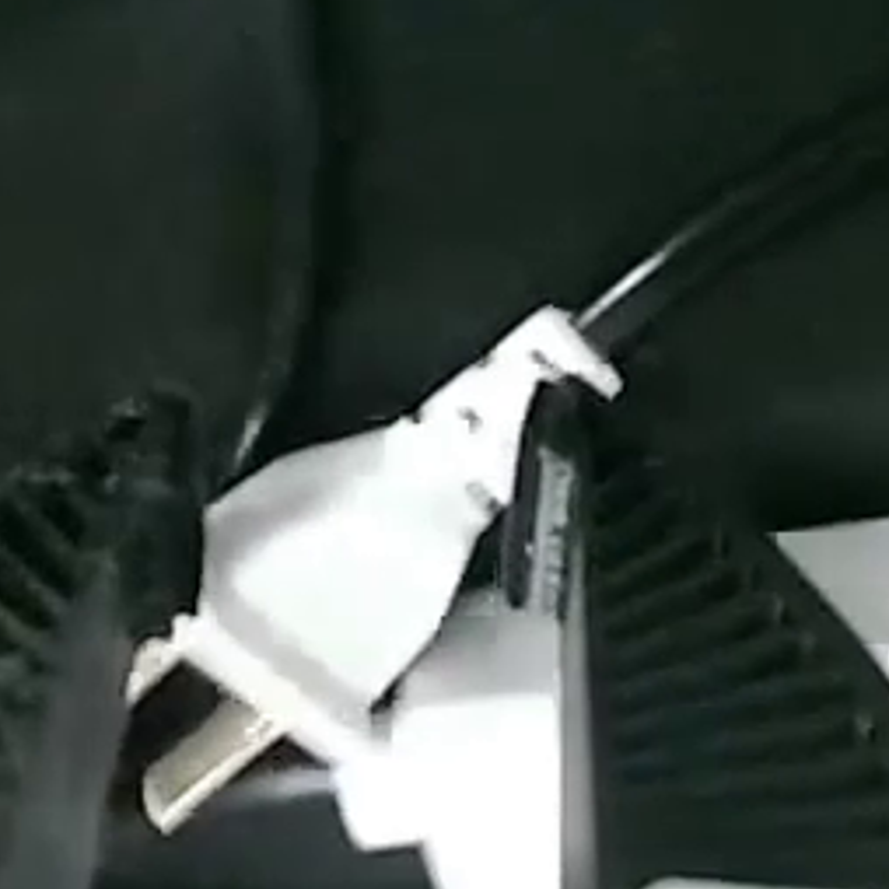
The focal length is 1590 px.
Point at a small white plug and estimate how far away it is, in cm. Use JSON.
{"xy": [341, 547], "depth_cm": 13.1}
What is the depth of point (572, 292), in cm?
12.5
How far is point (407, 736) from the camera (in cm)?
13.2
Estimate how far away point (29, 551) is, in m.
0.111
